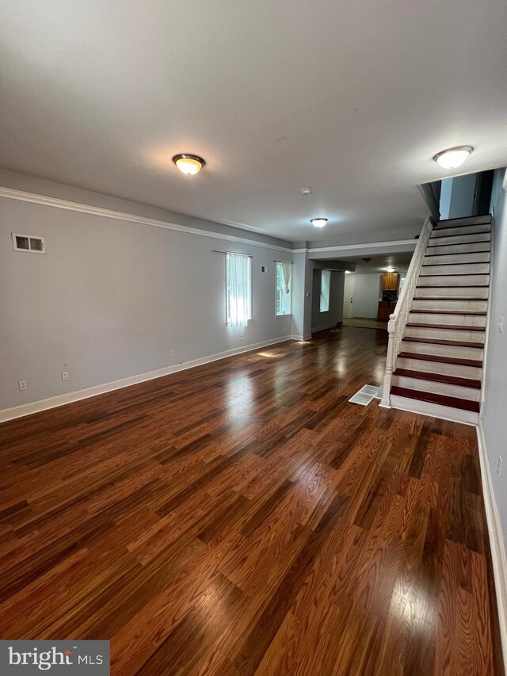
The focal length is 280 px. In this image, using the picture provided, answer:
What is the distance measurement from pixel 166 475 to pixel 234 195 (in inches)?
135

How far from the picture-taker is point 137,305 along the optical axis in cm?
421

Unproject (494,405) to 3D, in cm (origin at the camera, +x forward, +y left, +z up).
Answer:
(216, -189, -53)

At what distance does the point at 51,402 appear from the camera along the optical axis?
341 cm

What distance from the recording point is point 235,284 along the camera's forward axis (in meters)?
5.87

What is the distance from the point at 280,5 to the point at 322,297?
28.4 feet

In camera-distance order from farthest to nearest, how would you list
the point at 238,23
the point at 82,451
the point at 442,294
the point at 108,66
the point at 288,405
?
the point at 442,294 > the point at 288,405 > the point at 82,451 > the point at 108,66 > the point at 238,23

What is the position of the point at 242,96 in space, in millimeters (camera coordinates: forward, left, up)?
(1809, 75, 1582)

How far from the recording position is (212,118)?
2.04 meters

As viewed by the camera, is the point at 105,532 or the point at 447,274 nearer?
the point at 105,532

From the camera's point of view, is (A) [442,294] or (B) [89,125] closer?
(B) [89,125]

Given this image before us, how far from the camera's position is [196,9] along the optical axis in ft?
4.11

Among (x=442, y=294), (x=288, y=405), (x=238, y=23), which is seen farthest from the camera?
(x=442, y=294)

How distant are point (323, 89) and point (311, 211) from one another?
9.15ft

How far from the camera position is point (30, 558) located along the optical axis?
4.99 feet

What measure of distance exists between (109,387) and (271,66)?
397cm

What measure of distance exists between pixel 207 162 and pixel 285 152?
2.57ft

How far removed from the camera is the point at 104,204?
369cm

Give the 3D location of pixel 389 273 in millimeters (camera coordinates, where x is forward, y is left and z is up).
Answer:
(11945, -5874, 2809)

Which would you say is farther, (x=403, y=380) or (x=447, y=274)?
(x=447, y=274)

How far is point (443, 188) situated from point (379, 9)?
8617 mm

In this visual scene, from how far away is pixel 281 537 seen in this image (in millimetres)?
1646

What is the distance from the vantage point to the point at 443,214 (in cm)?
777
